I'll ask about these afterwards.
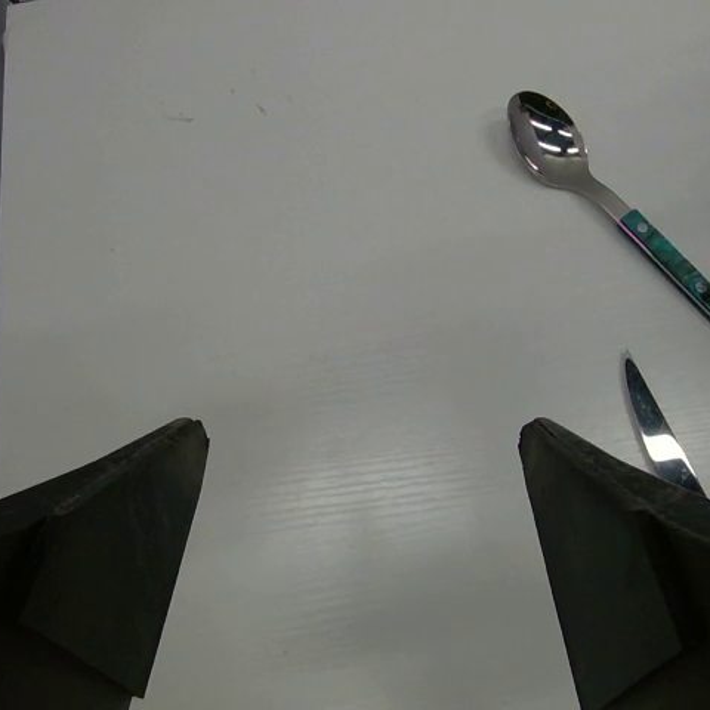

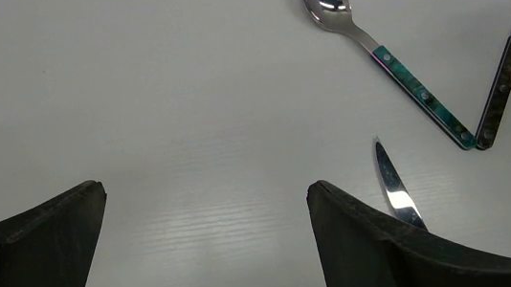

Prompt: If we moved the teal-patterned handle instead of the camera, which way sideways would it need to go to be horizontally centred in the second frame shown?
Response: left

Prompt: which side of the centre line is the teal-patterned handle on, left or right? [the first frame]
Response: right

